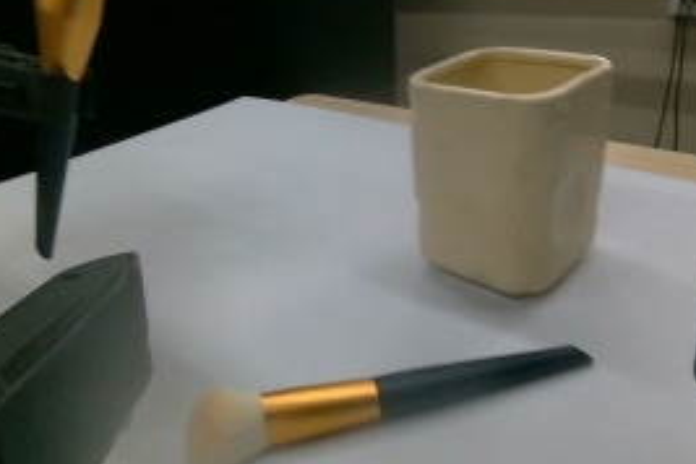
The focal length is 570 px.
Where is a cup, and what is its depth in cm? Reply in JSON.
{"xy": [509, 102], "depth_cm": 24.2}
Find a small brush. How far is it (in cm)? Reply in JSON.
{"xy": [246, 423], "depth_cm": 21.4}
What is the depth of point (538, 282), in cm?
28.5
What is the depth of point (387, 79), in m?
1.422
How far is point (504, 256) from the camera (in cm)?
28.0
